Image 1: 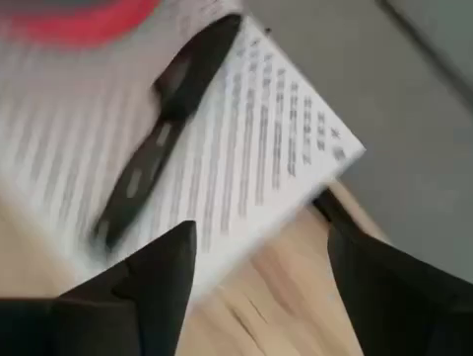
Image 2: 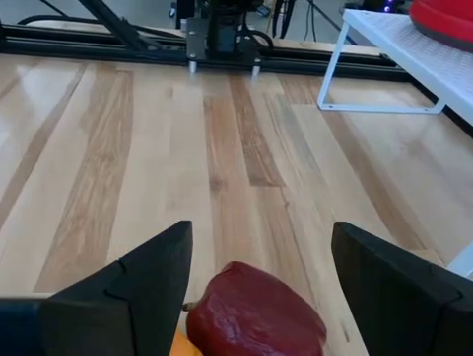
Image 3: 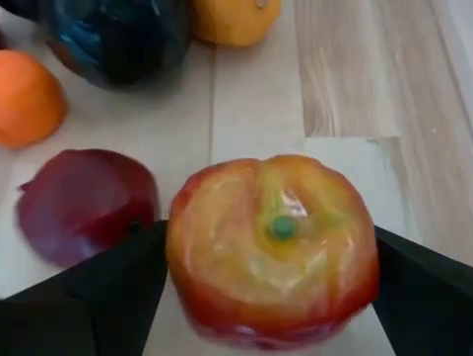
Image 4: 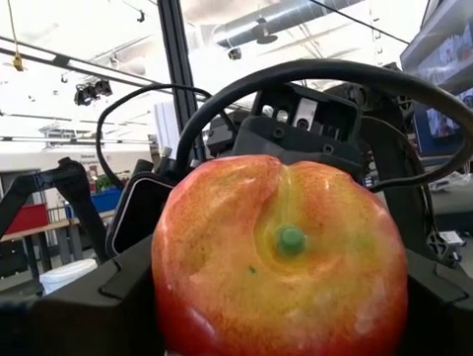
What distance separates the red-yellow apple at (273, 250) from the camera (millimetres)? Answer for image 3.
It's roughly 70 mm from the lens.
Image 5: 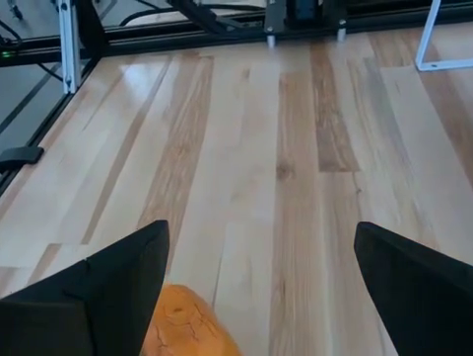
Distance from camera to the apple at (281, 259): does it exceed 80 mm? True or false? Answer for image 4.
False
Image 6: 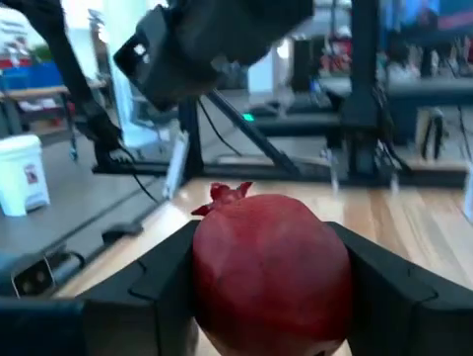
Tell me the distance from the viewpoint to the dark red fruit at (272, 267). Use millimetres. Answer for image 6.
It's 75 mm away.
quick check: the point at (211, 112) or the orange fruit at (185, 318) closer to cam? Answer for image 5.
The closer one is the orange fruit at (185, 318).
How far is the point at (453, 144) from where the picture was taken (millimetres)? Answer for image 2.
Its depth is about 459 mm.
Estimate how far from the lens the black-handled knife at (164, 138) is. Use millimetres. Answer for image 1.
About 209 mm.
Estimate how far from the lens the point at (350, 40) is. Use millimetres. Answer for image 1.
Approximately 1553 mm.
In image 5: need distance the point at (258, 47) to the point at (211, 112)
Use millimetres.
My estimate is 168 mm.
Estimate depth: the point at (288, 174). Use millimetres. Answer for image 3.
I'd say 80 mm.
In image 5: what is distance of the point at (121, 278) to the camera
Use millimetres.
Approximately 71 mm.
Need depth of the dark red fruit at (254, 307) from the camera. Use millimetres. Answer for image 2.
Its depth is about 186 mm.
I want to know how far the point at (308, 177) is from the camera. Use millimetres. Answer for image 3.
About 79 mm from the camera.
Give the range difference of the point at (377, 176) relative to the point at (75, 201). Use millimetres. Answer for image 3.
It's 42 mm deeper.
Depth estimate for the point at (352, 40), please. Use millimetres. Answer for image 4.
I'd say 4011 mm.
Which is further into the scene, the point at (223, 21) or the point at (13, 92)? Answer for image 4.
The point at (13, 92), I'd say.
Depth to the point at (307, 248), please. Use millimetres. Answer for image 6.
78 mm, roughly.
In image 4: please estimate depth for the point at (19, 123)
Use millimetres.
4413 mm.
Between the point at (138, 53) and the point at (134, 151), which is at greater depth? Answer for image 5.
That's the point at (138, 53).
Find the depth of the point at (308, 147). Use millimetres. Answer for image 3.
The point at (308, 147) sits about 148 mm away.
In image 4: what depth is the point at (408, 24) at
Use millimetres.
Its depth is about 3766 mm.
